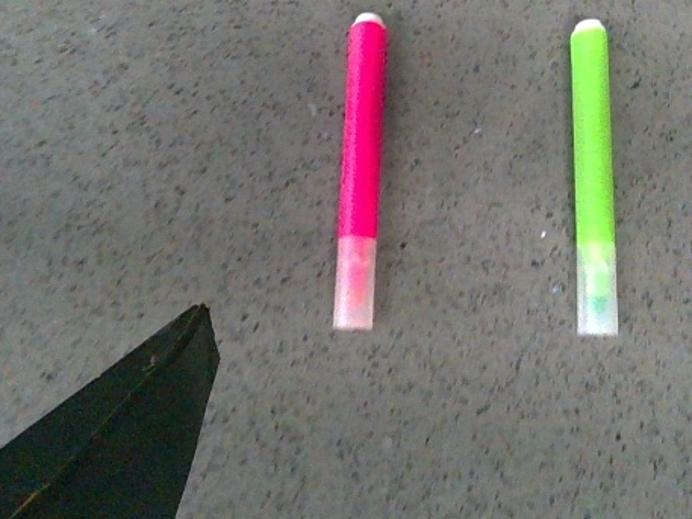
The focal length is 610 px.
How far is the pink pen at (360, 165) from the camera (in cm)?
24.7
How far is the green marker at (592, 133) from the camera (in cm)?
24.7
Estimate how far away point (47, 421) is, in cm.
7.1
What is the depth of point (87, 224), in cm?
24.5
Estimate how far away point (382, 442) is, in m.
0.226
